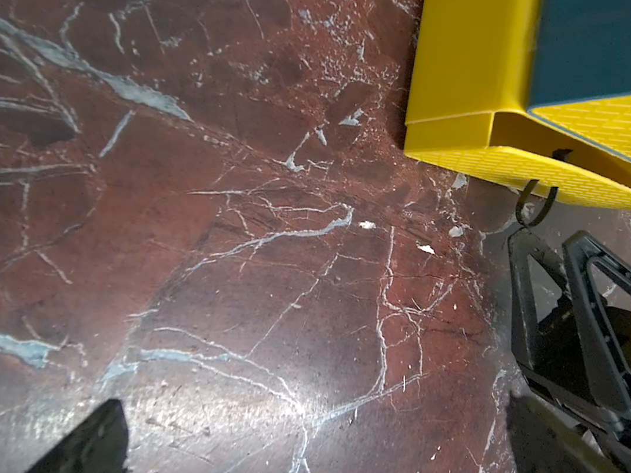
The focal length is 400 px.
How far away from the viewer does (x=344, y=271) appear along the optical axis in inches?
8.82

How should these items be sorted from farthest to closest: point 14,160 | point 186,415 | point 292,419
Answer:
1. point 292,419
2. point 186,415
3. point 14,160

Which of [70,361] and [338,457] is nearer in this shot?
[70,361]

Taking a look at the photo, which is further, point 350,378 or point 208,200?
point 350,378

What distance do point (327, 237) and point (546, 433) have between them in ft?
0.468

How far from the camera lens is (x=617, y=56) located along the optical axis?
127mm

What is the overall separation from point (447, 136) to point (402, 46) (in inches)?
2.63

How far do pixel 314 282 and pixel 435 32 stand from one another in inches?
5.61

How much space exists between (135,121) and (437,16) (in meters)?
0.163

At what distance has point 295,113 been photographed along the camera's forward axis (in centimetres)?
19.6

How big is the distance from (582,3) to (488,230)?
0.162 metres

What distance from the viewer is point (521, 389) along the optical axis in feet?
1.053

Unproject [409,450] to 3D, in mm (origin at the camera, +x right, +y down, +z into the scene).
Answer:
(60, 125, 267)

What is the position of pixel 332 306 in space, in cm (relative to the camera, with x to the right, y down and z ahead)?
(0.9, 3.5, 22.3)

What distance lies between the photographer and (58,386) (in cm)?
16.4

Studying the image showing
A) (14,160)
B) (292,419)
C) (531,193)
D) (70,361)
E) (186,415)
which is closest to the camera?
(14,160)

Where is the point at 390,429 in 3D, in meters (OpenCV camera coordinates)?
(0.046, 0.109, 0.256)

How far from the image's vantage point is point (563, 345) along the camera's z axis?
0.837ft

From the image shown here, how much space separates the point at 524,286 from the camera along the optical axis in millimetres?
250

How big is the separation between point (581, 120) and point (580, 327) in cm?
10.4

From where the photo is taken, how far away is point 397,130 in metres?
0.230

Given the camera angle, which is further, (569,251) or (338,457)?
(338,457)

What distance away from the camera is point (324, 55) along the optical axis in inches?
7.87
